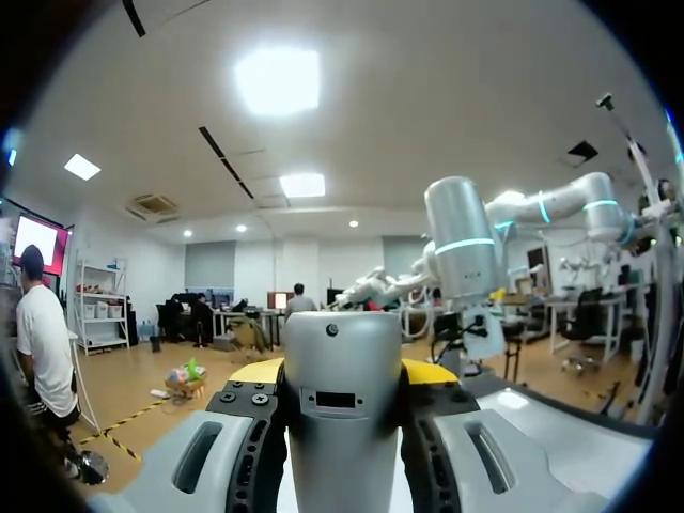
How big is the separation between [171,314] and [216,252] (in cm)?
186.6

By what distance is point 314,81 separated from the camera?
1.285 metres

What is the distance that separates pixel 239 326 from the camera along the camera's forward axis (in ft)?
10.160

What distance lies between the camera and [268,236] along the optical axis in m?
4.855

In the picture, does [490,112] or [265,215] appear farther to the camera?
[265,215]

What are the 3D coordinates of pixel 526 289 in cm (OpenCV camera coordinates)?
(324.4, 44.6, 315.7)

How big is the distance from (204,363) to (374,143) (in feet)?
12.585

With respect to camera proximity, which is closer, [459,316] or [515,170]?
[459,316]

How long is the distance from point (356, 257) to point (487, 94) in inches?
158.61

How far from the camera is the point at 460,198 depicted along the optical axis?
29.8 centimetres

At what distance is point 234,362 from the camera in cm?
305.1

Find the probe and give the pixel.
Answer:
(342, 397)

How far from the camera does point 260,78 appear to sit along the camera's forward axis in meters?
1.149

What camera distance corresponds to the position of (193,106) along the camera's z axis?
49.32 inches

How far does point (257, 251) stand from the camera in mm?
4825

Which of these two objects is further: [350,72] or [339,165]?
[339,165]

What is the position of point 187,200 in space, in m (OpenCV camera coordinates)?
(-2.625, -1.054, 2.932)

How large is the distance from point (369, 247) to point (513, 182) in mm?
3263
